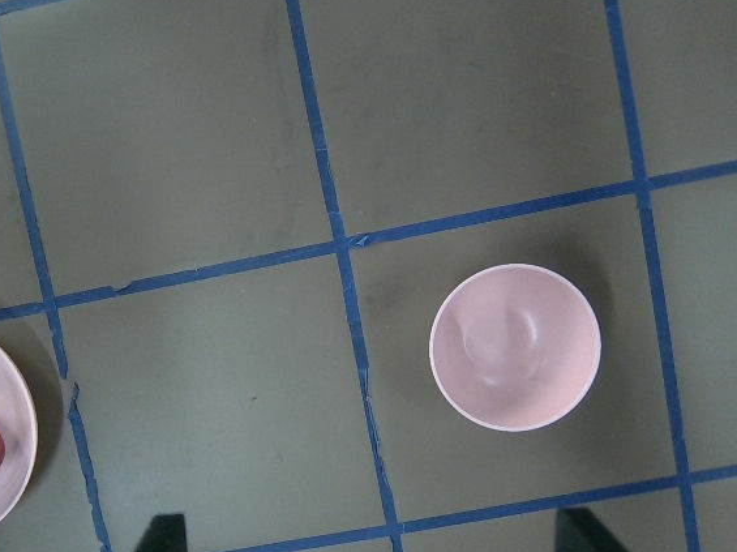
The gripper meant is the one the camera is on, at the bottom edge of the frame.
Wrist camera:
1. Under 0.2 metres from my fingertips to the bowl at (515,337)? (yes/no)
no
